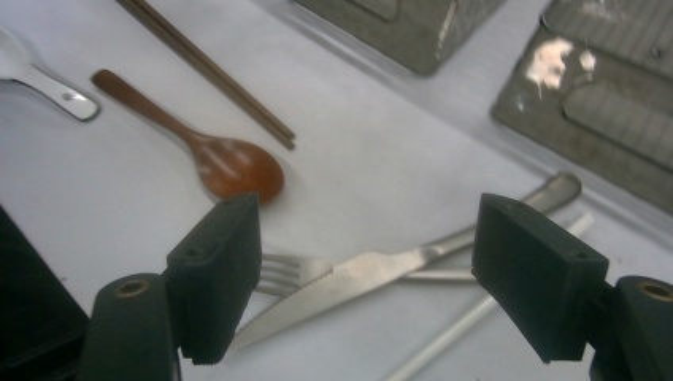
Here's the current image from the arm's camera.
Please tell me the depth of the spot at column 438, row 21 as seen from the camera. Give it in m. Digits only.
0.211
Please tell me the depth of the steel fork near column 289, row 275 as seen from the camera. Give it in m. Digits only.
0.195
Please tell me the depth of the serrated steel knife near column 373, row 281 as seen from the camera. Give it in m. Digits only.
0.189
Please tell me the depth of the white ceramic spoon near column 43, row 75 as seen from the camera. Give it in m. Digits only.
0.251
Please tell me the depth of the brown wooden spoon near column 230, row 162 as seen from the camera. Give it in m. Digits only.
0.209
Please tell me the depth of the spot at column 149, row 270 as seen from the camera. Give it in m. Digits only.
0.202
